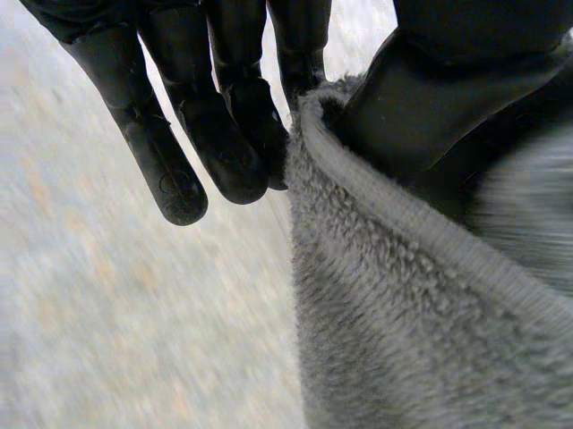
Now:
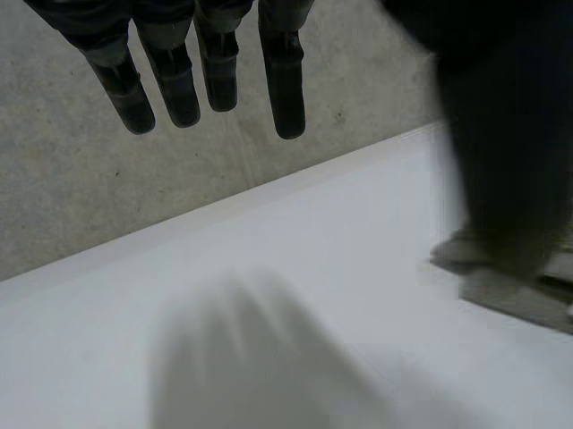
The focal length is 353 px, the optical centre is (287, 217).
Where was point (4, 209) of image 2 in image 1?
out of view
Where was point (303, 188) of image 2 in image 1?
out of view
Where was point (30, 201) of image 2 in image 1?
out of view
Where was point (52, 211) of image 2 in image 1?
out of view
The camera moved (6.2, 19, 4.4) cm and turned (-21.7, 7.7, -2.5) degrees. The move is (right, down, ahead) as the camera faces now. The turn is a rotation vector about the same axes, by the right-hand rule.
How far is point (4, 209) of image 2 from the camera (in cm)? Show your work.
In image 1: out of view, so can't triangulate
Depth ≈ 51.0 cm
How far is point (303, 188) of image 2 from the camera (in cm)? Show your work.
In image 1: out of view, so can't triangulate
Depth ≈ 58.5 cm
